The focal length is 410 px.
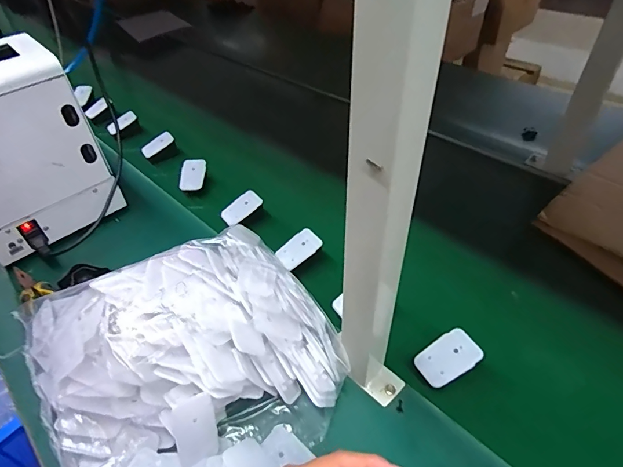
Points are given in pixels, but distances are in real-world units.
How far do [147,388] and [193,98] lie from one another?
1393 mm

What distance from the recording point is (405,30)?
0.715 ft

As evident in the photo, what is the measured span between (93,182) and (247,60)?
3.613 ft

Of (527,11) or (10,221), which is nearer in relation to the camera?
(10,221)

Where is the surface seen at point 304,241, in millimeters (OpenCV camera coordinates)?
(-11, 12, 606)

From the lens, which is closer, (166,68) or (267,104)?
(166,68)

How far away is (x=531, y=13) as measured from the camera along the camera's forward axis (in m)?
1.853

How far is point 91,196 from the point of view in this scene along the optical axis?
658mm

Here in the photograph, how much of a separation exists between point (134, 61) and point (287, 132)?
0.681m

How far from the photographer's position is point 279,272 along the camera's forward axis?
0.504m

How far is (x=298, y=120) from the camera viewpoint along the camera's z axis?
5.894 ft

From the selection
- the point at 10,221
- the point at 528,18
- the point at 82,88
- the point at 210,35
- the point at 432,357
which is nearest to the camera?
the point at 432,357

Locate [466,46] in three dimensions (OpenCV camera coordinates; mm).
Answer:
(603, -730, 1639)

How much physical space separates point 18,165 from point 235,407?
459 mm

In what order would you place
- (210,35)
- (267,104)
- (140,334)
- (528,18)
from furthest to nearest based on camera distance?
1. (528,18)
2. (267,104)
3. (210,35)
4. (140,334)

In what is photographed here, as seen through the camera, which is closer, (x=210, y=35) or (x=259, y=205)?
(x=259, y=205)

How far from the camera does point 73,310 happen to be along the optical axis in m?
0.471

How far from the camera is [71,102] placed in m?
0.568

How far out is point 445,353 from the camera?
477 millimetres

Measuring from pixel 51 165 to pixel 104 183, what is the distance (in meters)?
0.086

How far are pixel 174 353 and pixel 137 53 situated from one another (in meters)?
1.344

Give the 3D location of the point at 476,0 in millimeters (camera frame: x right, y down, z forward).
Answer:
(571, -814, 1465)

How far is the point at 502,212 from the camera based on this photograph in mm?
693
